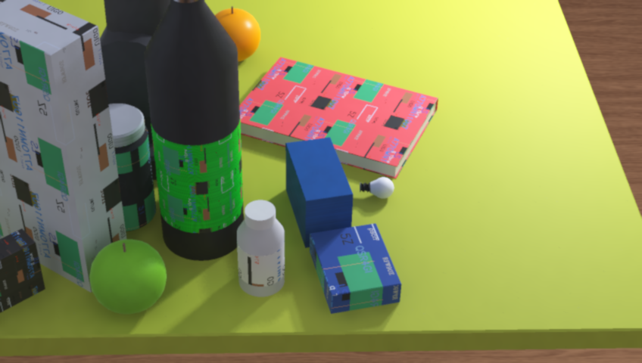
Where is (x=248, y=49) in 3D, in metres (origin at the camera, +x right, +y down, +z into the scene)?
(-0.093, -0.171, 1.392)

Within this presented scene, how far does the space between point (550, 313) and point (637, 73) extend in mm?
1943

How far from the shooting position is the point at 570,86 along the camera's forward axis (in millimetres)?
1393

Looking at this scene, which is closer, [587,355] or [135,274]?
[135,274]

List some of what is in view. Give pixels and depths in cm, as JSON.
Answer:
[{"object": "box", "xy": [354, 268], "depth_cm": 109.3}, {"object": "block", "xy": [317, 187], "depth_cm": 112.7}]

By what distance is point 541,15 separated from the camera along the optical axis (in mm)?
1526

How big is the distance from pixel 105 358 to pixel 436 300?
1155 mm

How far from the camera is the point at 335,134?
1.28m

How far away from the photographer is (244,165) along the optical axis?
1.26 m

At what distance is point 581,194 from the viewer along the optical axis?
123.0 cm

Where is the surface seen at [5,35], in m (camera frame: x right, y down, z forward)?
(-0.273, -0.126, 0.935)

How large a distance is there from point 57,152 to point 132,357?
1179 millimetres

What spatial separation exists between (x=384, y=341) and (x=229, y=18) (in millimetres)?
515

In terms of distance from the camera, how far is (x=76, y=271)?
3.582 ft

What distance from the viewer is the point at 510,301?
43.30 inches

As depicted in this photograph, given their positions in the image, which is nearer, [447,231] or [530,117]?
[447,231]

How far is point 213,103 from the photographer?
1012mm

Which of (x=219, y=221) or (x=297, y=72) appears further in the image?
(x=297, y=72)
